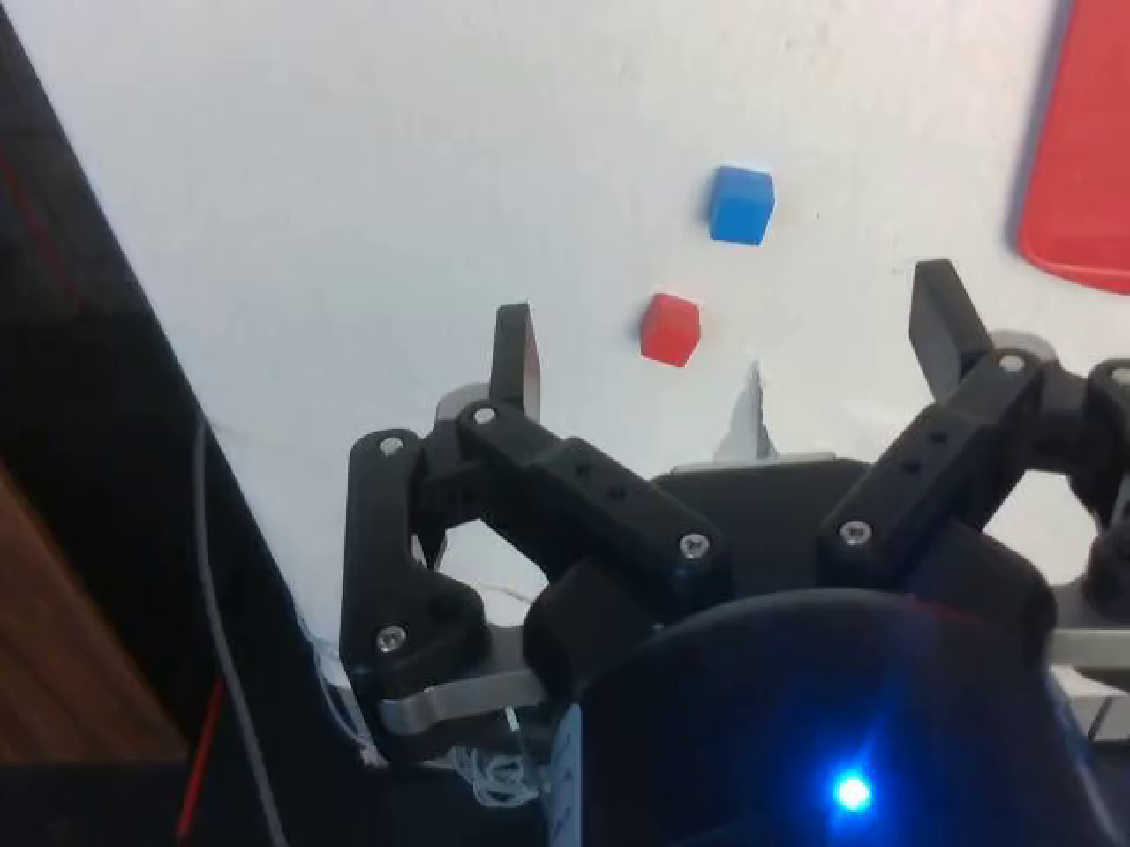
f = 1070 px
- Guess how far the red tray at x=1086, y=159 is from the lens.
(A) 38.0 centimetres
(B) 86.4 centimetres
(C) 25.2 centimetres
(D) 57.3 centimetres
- (D) 57.3 centimetres
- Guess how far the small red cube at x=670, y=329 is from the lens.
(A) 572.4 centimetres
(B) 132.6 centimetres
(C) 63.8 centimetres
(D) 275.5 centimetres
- (C) 63.8 centimetres
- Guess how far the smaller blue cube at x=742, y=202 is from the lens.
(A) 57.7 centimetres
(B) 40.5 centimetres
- (A) 57.7 centimetres
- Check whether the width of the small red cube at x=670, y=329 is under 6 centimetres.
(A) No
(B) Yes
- (B) Yes
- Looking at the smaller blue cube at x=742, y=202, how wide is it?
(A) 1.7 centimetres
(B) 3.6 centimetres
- (B) 3.6 centimetres
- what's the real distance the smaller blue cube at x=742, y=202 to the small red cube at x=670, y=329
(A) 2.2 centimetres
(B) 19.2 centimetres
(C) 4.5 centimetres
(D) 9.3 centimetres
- (D) 9.3 centimetres
